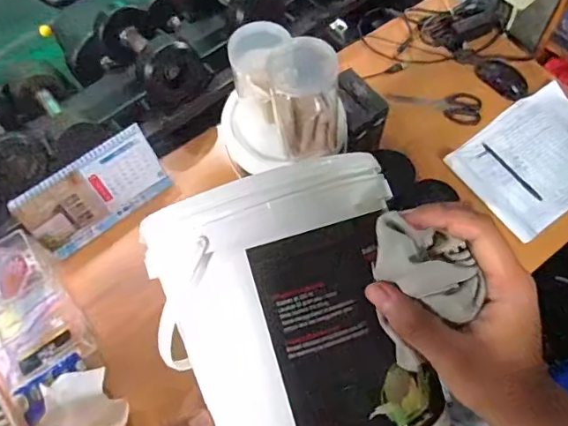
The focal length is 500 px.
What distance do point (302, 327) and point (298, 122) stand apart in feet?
1.547

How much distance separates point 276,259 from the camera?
0.307 m

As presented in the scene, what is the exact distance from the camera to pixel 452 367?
305mm

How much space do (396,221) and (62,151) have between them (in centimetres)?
79.1

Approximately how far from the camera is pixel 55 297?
88.8 cm

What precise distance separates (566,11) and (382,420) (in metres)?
1.113

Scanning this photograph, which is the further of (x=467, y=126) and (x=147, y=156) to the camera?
(x=467, y=126)

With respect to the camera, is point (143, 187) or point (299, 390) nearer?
point (299, 390)

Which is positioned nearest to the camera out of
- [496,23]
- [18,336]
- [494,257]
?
[494,257]

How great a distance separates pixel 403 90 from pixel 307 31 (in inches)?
10.46

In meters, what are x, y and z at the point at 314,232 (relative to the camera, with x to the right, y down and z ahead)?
(0.019, 0.012, 0.309)

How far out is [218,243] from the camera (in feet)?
1.013

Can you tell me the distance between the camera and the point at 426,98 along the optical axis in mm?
1088

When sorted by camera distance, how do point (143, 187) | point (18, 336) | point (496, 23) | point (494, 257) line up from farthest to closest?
point (496, 23), point (143, 187), point (18, 336), point (494, 257)

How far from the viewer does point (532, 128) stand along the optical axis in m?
1.045

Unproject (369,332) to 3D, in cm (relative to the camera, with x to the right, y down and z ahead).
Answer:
(5.3, 7.4, 31.3)

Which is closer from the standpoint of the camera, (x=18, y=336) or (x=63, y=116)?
(x=18, y=336)

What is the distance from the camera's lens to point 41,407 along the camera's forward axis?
29.82 inches

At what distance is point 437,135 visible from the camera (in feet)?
3.348

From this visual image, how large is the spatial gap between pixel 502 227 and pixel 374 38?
1.783 ft

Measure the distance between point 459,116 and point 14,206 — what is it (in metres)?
0.865

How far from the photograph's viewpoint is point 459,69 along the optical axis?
1111 mm

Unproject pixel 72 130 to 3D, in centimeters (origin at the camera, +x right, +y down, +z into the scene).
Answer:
(-38.6, -15.0, 92.5)
